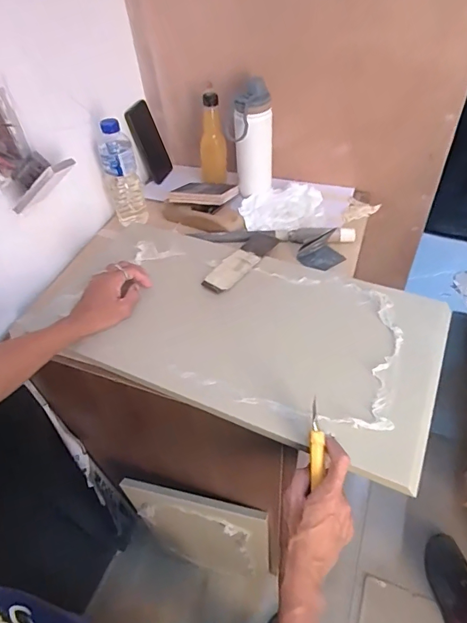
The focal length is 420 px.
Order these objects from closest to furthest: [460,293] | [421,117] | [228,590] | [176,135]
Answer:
[421,117] < [176,135] < [228,590] < [460,293]

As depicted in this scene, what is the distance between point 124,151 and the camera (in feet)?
2.556

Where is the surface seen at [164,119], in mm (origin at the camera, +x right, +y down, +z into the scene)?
(-181, -502, 1090)

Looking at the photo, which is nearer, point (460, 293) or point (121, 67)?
point (121, 67)

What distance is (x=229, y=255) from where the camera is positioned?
76.3 cm

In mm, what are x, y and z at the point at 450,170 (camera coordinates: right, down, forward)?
(1159, -755, 2223)

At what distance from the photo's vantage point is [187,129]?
3.544ft

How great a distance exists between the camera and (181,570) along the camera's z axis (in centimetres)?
131.0

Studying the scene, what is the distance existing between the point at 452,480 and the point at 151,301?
1.205 metres

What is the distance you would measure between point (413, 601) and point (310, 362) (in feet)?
3.382

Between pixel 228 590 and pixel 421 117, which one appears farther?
pixel 228 590

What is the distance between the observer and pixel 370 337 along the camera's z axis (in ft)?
1.983

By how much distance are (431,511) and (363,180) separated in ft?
3.541

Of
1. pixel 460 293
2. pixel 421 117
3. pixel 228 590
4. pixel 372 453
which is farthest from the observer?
pixel 460 293

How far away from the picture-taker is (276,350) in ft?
1.989

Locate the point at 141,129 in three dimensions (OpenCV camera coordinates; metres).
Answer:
(-0.217, -0.427, 0.977)

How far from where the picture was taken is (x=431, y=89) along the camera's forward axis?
0.745m

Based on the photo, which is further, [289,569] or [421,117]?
[421,117]

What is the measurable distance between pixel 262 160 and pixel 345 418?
584 millimetres

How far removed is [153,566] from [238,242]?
1.085m

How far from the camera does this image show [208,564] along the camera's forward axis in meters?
1.171

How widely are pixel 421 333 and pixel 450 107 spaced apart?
1.432ft

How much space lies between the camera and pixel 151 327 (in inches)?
26.39
